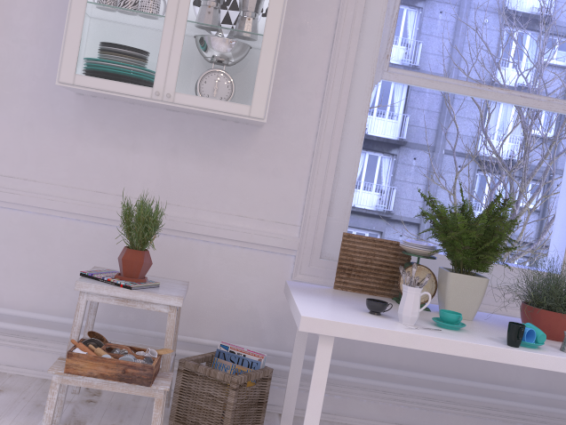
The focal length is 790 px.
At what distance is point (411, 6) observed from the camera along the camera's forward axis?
11.9 feet

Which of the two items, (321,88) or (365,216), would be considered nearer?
(321,88)

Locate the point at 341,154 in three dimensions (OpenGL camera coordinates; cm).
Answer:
(26, 26, -354)

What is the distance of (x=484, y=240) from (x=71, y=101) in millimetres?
1833

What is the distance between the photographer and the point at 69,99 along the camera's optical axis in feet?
11.2

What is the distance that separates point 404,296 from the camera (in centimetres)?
269

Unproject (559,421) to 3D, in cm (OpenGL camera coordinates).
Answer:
(128, -97, -365)

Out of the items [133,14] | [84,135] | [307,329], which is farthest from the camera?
[84,135]

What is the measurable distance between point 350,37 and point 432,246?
102 cm

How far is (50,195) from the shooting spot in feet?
11.2

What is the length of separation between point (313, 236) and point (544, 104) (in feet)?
4.16

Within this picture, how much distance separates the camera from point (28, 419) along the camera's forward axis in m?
2.93

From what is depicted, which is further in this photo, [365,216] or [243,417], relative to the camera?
[365,216]

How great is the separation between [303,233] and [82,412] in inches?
46.7

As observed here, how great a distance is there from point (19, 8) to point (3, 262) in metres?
1.10

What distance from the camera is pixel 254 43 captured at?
3.06m

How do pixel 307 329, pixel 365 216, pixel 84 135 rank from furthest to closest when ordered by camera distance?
pixel 365 216, pixel 84 135, pixel 307 329

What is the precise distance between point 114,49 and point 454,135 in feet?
14.6

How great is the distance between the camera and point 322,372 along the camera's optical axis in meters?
2.57

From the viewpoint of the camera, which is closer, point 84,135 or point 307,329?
point 307,329

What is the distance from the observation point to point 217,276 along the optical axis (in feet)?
11.5

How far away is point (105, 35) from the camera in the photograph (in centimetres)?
302

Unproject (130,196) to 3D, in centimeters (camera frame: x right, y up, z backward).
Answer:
(-67, 7, -346)
